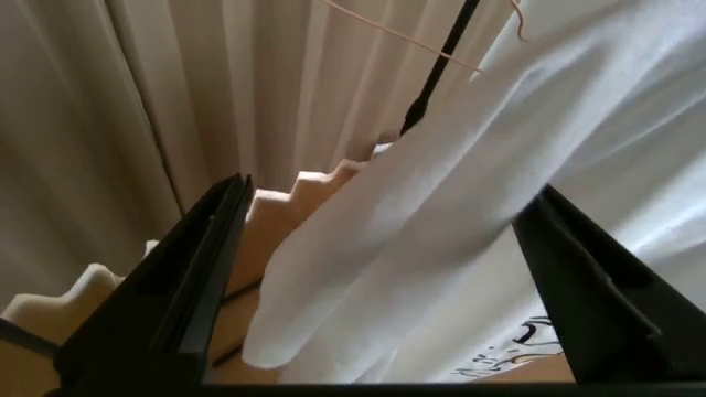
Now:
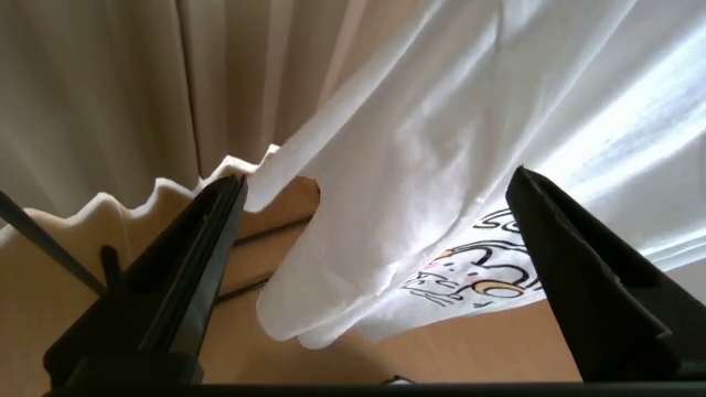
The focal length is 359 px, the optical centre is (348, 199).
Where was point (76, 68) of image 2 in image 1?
[45, 155]
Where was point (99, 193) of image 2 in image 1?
[90, 265]
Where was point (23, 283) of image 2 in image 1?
[22, 373]
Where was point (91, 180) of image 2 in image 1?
[78, 256]
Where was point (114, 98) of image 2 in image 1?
[87, 176]
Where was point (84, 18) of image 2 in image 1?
[44, 108]
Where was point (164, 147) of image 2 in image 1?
[147, 211]
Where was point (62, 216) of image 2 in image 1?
[54, 295]
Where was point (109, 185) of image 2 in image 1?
[98, 257]
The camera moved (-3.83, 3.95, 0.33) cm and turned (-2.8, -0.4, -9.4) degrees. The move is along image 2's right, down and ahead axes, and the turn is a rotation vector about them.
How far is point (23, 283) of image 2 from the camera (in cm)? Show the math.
In image 1: (22, 373)
Lens distortion: small
With the camera's turn undone = (22, 373) rotated by (2.8, 0.4, 9.4) degrees = (10, 297)
Disparity in y = 297 - 283 = 14 px
Pixels from centre = 297 - 199 = 98 px
Depth = (focal length × move down - pixels from centre × move ahead) / disparity = (359 × 3.95 - 98 × 0.33) / 14 = (1418.05 - 32.34) / 14 = 1385.71 / 14 = 99.0 cm
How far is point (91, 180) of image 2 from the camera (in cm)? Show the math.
In image 1: (78, 256)
Lens distortion: small
With the camera's turn undone = (78, 256) rotated by (2.8, 0.4, 9.4) degrees = (79, 194)
Disparity in y = 194 - 180 = 14 px
Pixels from centre = 194 - 199 = -5 px
Depth = (focal length × move down - pixels from centre × move ahead) / disparity = (359 × 3.95 - (-5) × 0.33) / 14 = (1418.05 - (-1.65)) / 14 = 1419.7 / 14 = 101.4 cm
